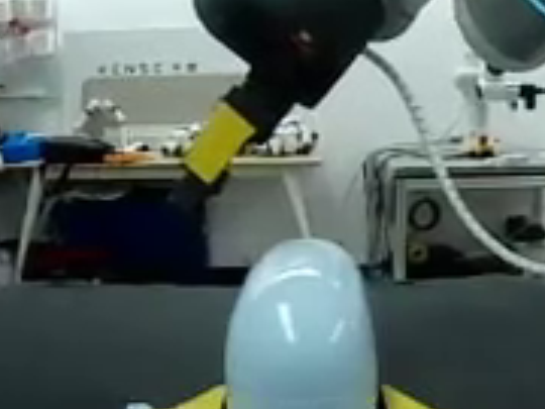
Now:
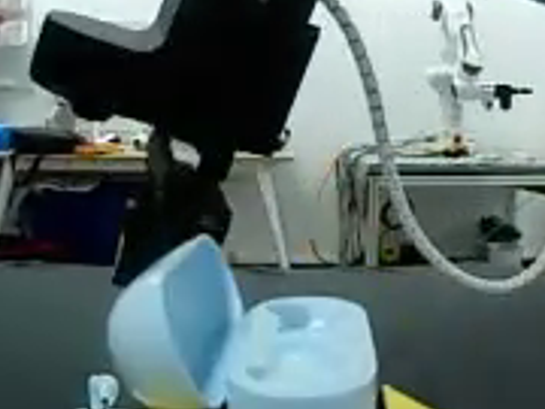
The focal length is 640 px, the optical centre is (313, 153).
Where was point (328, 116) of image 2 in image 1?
[355, 119]
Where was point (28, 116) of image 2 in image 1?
[57, 125]
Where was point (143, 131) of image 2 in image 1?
[172, 138]
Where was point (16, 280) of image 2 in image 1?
[52, 300]
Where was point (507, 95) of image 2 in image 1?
[531, 95]
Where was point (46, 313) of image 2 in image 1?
[83, 335]
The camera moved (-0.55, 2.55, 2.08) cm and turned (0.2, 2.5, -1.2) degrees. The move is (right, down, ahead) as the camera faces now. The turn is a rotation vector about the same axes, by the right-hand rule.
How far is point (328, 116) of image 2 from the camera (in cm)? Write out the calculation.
Same point in image 1: (355, 119)
Lens distortion: small
With the camera's turn undone = (355, 119) rotated by (-0.2, -2.5, 1.2) degrees = (328, 122)
Shift in y = 122 - 116 = 6 px, too small to triangulate
Estimated depth ≈ 314.0 cm
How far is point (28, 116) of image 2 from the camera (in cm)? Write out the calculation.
Same point in image 1: (57, 125)
Lens distortion: too large to triangulate
Estimated depth ≈ 307.2 cm
